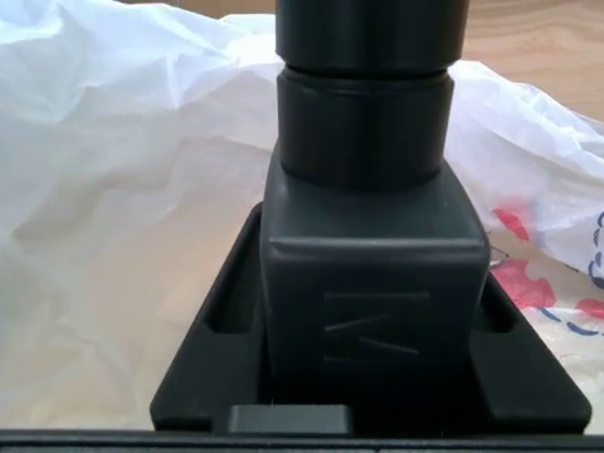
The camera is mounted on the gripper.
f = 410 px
* **nearest pick (the point at <14, 335>, the point at <561, 237>):** point at <14, 335>
* **the point at <223, 360> depth (centimeters):** 7.2
* **which nearer the point at <175, 292> vs the point at <30, 268>:** point at <30, 268>
